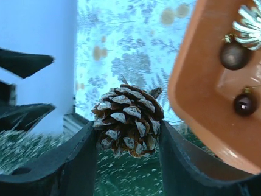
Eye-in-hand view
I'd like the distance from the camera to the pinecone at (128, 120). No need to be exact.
About 132 mm.
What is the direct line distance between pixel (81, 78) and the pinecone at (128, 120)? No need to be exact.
Approximately 698 mm.
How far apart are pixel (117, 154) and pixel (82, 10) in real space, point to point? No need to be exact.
Best guess: 698 mm.
